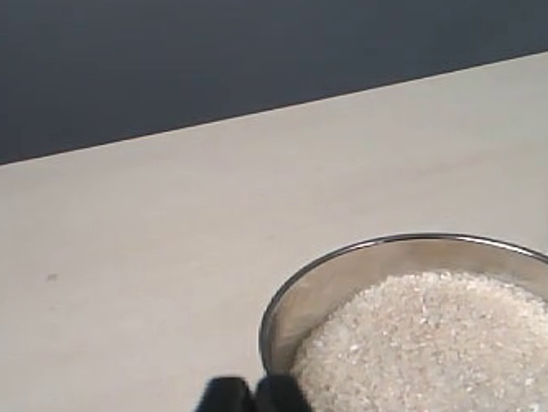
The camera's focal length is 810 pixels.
depth from camera for the surface at x=185, y=61
Use cm. Return JSON.

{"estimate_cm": 91.1}

Can you tell how far the surface at x=102, y=201 is from the camera? Use cm. Return JSON.

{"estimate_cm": 60.7}

Tell me the distance between the bowl at x=443, y=360 and the surface at x=310, y=358. Use cm. Return JSON.

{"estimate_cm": 6.1}

Find the distance between the bowl at x=443, y=360 and the camera. Use cm. Return JSON.

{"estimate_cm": 37.0}

Need depth of the surface at x=310, y=358 from the camera. Use cm. Return JSON.

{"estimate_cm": 38.0}

Straight-line distance, the surface at x=185, y=61 to the surface at x=492, y=56? Use cm. Return JSON.

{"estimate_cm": 38.0}

